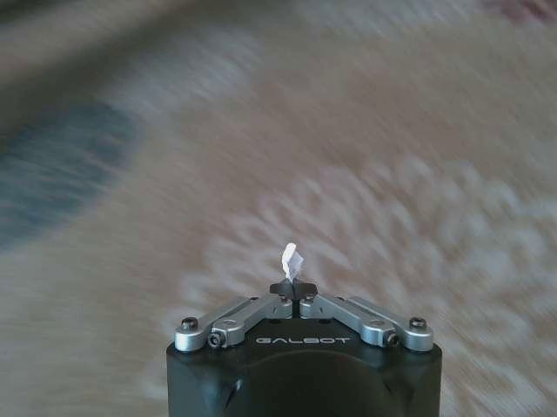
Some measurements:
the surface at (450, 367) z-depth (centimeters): 28.5
